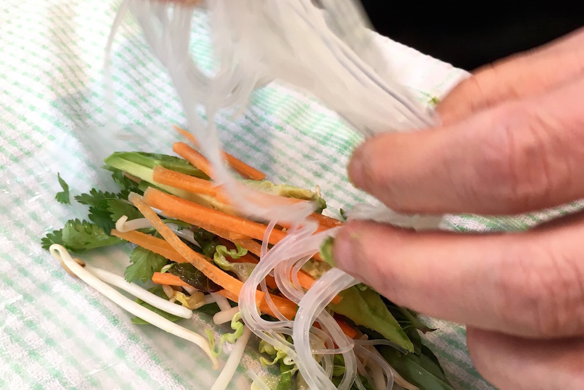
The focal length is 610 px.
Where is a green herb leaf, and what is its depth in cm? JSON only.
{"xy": [434, 385], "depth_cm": 16.9}
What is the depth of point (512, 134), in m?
0.10
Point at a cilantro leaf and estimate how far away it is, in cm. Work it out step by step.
Pixel: (85, 236)
Edges: (60, 234), (122, 241)
Size in pixels = √((122 − 60)² + (241 − 234)²) = 62 px
True size ≈ 2.1 cm
Depth = focal length × true size ÷ size in pixels = 610 × 2.1 ÷ 62 = 20.7 cm
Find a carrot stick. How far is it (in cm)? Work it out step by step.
Pixel: (200, 258)
Edges: (129, 199), (293, 316)
Size in pixels = √((293 − 129)² + (316 − 199)²) = 201 px
True size ≈ 6.3 cm
Depth = focal length × true size ÷ size in pixels = 610 × 6.3 ÷ 201 = 19.1 cm
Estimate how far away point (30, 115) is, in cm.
23.7
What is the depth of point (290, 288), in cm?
17.9
